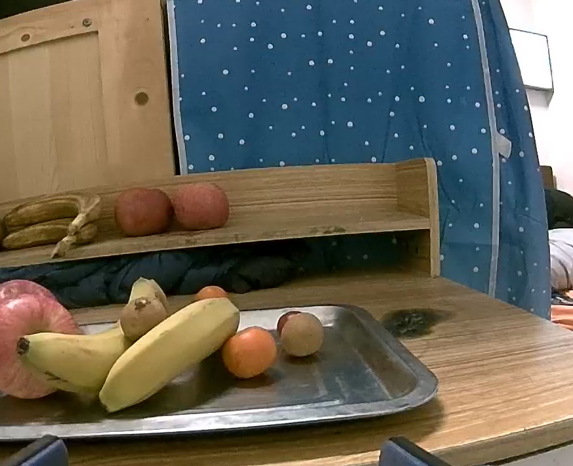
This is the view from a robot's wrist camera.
In terms of distance from the camera, does the spot at x=86, y=28 exceed the spot at x=405, y=394?
Options: No | Yes
Yes
At what distance from the camera does the spot at x=458, y=334 appear?
Options: 18.3 centimeters | 5.4 centimeters | 33.5 centimeters | 10.0 centimeters
33.5 centimeters
Estimate, in the real 3D scene, the distance from the spot at x=470, y=34 to the spot at x=482, y=100.
Options: 9.7 centimeters | 5.5 centimeters
9.7 centimeters
How far is the spot at x=470, y=34 from me, looking through this camera?
Options: 61.0 centimeters | 101.6 centimeters
61.0 centimeters
Need depth of the spot at x=15, y=312 from the camera.
Options: 12.7 centimeters | 45.1 centimeters | 6.7 centimeters | 23.9 centimeters
23.9 centimeters
